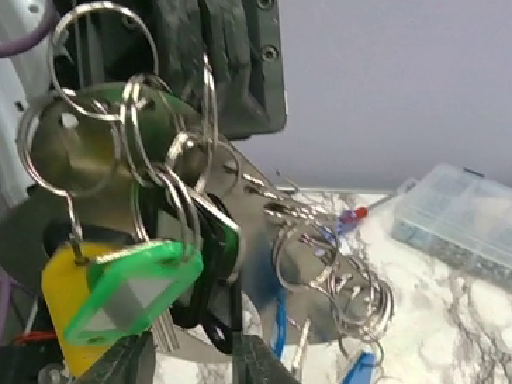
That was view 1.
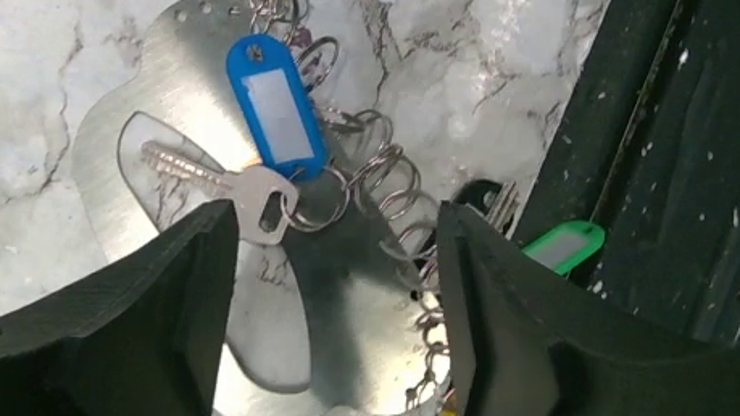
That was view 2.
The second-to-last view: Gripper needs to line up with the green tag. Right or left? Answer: left
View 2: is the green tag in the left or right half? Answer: right
